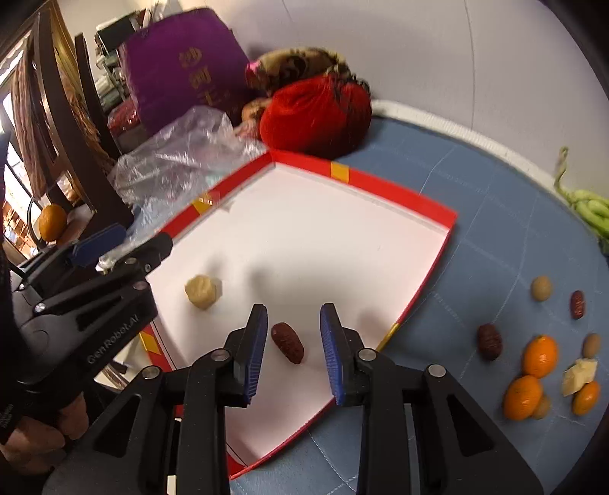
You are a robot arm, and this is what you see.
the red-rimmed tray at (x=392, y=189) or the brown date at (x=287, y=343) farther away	red-rimmed tray
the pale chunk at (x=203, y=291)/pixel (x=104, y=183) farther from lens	pixel (x=104, y=183)
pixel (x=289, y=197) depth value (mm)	271
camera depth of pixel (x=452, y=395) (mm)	51
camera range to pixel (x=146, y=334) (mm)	175
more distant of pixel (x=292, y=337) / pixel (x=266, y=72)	pixel (x=266, y=72)
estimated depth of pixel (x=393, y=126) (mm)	303
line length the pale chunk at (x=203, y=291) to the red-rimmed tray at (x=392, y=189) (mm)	203
